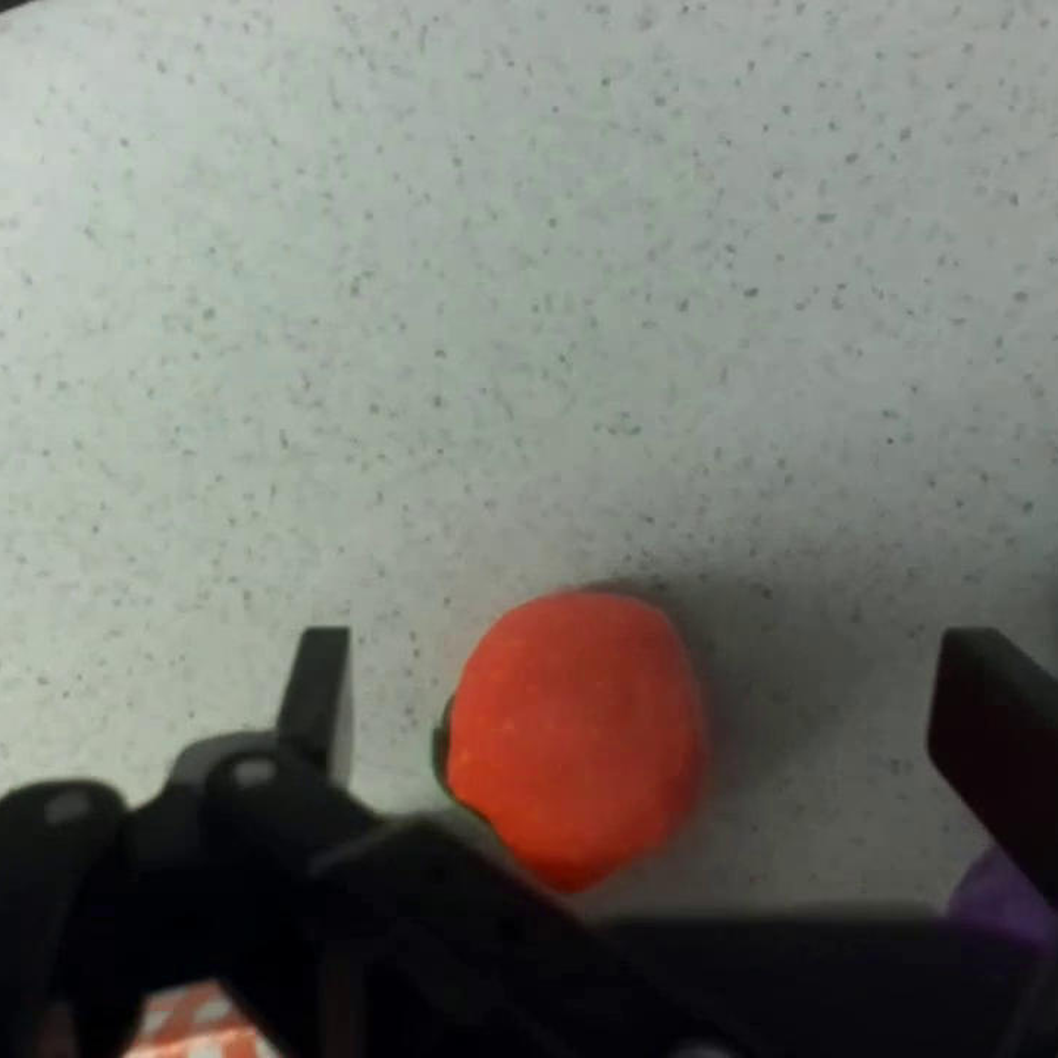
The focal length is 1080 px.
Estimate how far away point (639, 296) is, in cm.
22.1
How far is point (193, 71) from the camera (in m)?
0.218
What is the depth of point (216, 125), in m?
0.221
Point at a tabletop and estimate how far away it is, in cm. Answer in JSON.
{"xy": [66, 412], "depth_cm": 23.9}
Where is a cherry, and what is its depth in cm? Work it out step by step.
Pixel: (575, 735)
Edge pixels: (486, 632), (678, 828)
Size in pixels = sqrt((678 - 486)**2 + (828 - 632)**2) = 274 px
Actual size ~ 5.3 cm
Depth = focal length * actual size / size in pixels = 1080 * 5.3 / 274 = 20.9 cm
